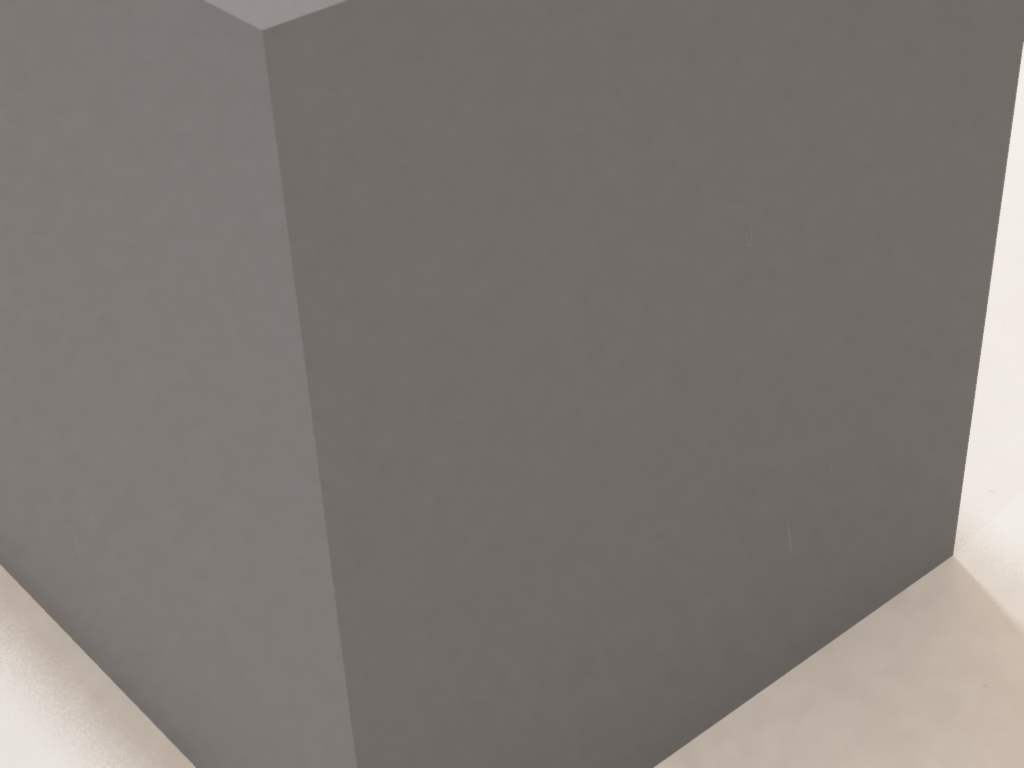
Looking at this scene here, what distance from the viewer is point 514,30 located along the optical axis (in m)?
0.297

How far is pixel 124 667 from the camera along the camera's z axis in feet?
1.478

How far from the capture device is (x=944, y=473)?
468 mm

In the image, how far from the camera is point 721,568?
1.357ft

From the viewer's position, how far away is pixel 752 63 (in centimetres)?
34.2

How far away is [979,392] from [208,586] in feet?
0.916

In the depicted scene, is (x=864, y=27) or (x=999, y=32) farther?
(x=999, y=32)

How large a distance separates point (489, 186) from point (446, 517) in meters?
0.068

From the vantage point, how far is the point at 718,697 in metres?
0.438

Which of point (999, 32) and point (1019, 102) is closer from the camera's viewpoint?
point (999, 32)

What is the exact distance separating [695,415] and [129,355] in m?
0.120

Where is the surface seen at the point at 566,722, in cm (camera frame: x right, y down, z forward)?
(1.2, 7.6, 39.7)

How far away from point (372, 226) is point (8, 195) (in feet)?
0.388

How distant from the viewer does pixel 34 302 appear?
391 mm

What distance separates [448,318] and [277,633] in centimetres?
8.3

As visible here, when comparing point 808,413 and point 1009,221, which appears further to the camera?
point 1009,221

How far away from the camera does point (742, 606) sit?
42.7cm

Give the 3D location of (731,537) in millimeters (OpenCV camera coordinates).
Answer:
(51, 36, 411)

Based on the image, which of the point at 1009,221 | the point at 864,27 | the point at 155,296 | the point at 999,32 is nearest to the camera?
the point at 155,296

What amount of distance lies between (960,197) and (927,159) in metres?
0.021

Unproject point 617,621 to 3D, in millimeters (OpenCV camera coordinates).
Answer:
(24, 53, 394)

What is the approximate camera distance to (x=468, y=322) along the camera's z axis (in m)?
0.320

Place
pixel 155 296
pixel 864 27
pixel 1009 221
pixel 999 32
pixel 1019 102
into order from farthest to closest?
1. pixel 1019 102
2. pixel 1009 221
3. pixel 999 32
4. pixel 864 27
5. pixel 155 296
